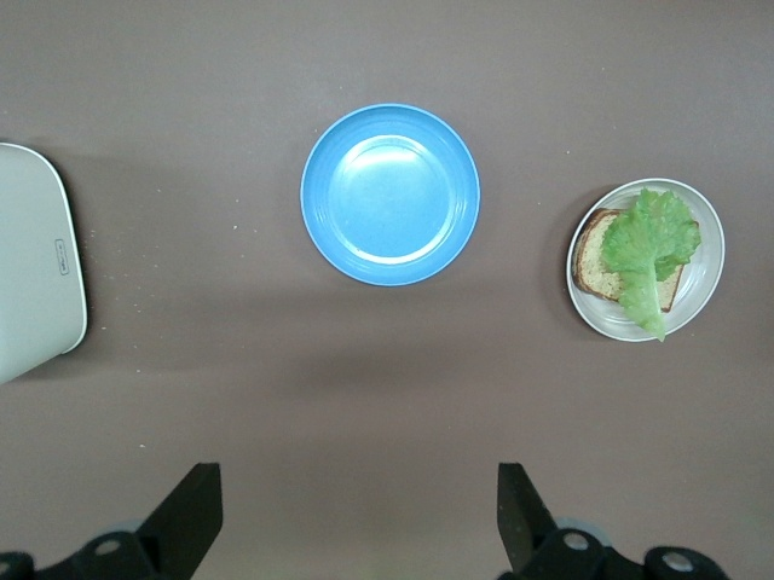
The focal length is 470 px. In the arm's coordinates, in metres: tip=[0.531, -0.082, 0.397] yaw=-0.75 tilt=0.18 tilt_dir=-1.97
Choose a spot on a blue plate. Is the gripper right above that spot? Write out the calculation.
Blue plate: at (391, 192)
Where the gripper would land: (361, 263)
Offset right in the image ≈ 0.037 m
Offset up in the image ≈ 0.079 m
Image right, in the arm's axes = (cos(yaw), sin(yaw)) = (cos(-0.75), sin(-0.75)) = (0.732, -0.682)
Image up, in the arm's axes = (-sin(yaw), cos(yaw)) = (0.682, 0.732)
Move = offset right × image right + offset up × image up = 0.037 × (0.732, -0.682) + 0.079 × (0.682, 0.732) = (0.081, 0.033) m
Goal = tip + move = (0.531, -0.082) + (0.081, 0.033) = (0.612, -0.049) m
Length of the move = √(0.081² + 0.033²) = 0.087 m
Lined up (within 0.02 m)? 0.087 ≥ 0.02, so no
